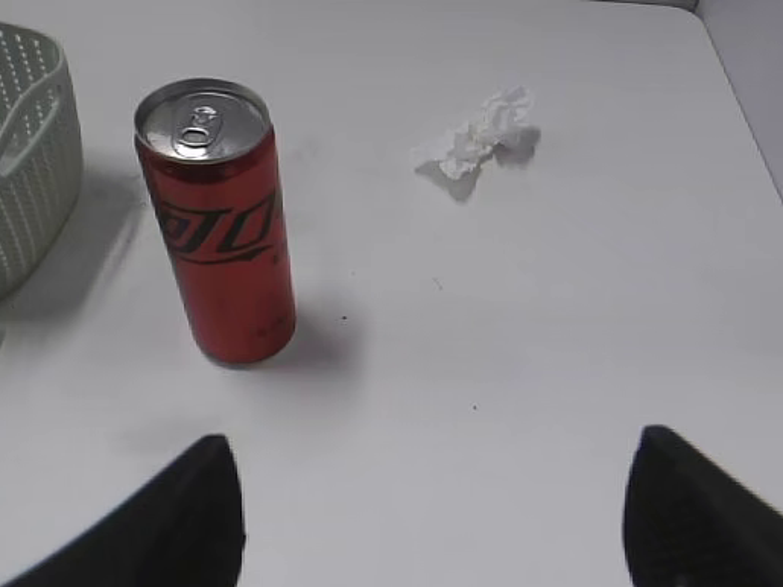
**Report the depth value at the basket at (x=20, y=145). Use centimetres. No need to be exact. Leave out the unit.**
39

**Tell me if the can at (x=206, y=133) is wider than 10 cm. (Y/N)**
N

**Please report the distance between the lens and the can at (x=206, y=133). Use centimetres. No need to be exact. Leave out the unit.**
30

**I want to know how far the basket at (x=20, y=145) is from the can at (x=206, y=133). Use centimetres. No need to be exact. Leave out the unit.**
16

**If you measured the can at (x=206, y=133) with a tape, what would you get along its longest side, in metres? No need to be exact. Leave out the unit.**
0.14

